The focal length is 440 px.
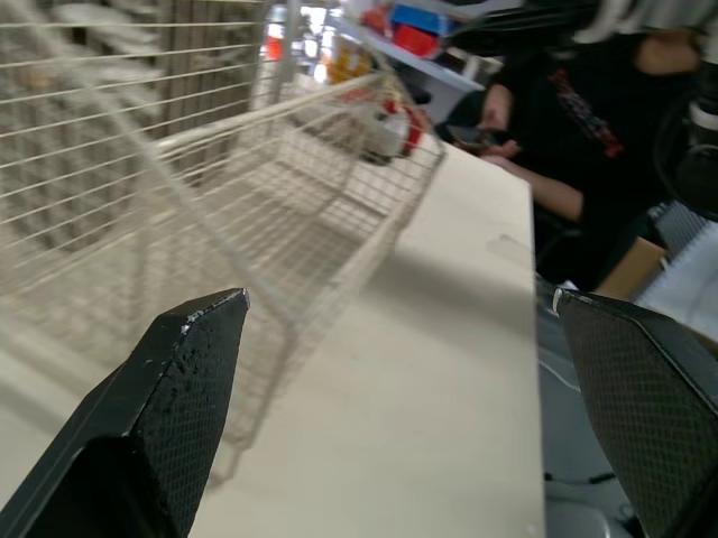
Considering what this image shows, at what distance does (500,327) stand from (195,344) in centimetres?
34.5

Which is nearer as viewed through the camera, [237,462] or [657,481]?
[657,481]

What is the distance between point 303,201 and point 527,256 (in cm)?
27.6

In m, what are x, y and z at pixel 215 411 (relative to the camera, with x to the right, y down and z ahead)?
(-0.026, 0.026, 0.081)

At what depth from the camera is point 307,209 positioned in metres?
0.400

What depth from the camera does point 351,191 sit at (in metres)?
0.434

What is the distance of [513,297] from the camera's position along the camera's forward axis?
42.8cm

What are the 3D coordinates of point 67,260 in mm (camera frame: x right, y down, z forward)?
(-155, -4, 233)

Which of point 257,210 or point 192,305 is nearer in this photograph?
point 192,305

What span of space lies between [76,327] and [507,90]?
103.8 centimetres

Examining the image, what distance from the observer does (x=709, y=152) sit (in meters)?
0.313

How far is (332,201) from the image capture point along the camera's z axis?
419 mm

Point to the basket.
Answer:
[226, 202]

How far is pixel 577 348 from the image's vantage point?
0.094 metres

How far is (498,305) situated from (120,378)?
0.382m

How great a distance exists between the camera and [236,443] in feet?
0.625

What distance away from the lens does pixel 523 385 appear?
1.091 feet

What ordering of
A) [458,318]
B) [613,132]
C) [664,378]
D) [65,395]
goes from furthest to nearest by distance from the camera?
1. [613,132]
2. [458,318]
3. [65,395]
4. [664,378]
